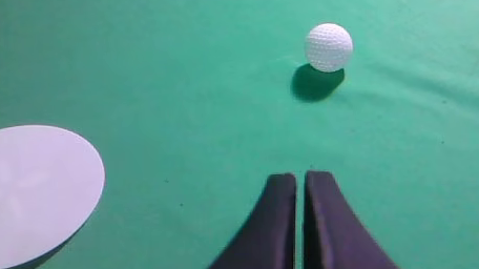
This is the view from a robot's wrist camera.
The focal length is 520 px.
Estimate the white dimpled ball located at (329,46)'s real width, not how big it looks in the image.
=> roughly 3.7 cm
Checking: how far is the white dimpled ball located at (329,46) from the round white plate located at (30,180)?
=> roughly 23.5 cm
